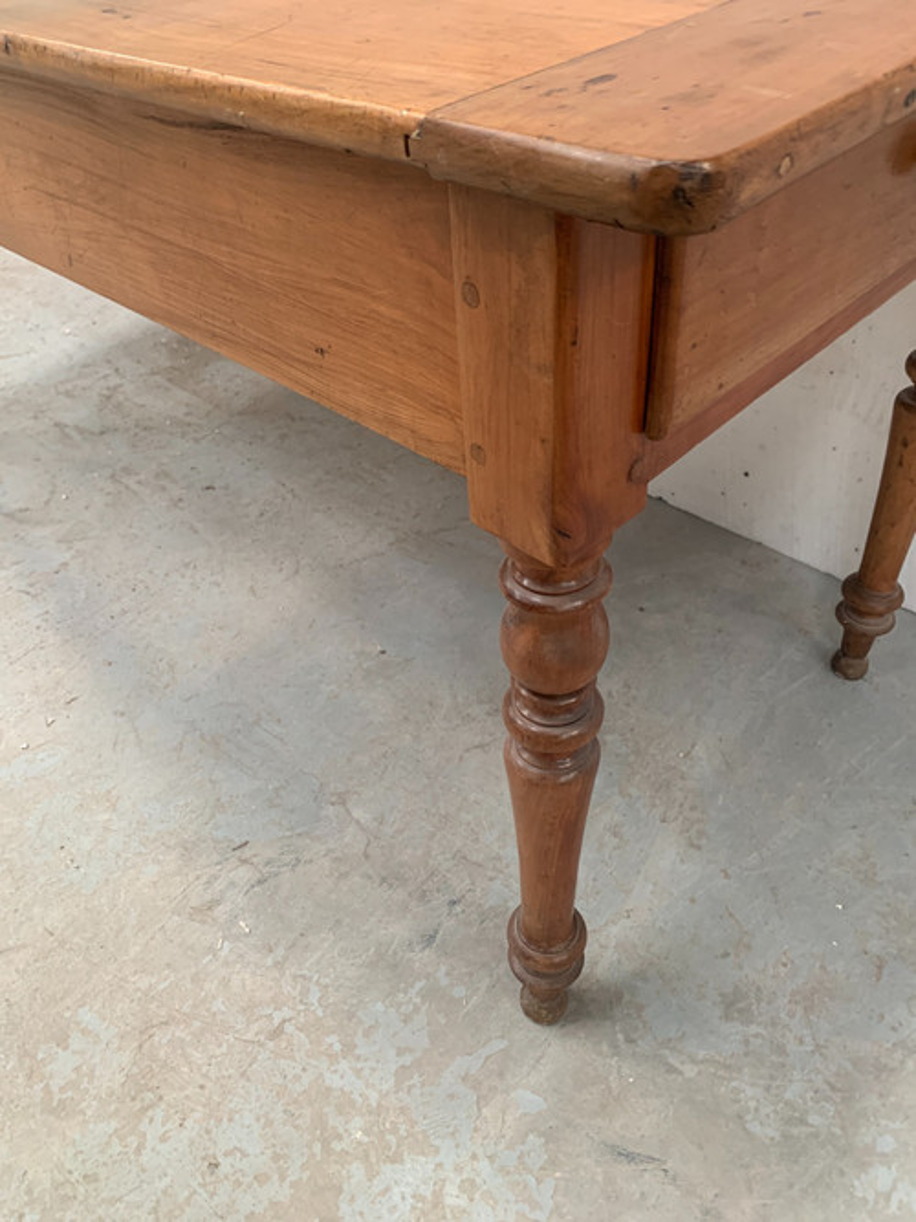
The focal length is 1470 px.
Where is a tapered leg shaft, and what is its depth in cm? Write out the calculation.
Location: (552, 763)
Edge pixels: (545, 1019), (556, 572)
Apparent size = sqrt((556 - 545)**2 + (1019 - 572)**2) = 447 px
True size ~ 39.0 cm
Distance = focal length * true size / apparent size = 1470 * 39.0 / 447 = 128.3 cm
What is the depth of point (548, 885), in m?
1.413
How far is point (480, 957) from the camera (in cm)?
162.8
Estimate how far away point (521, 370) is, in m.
1.038
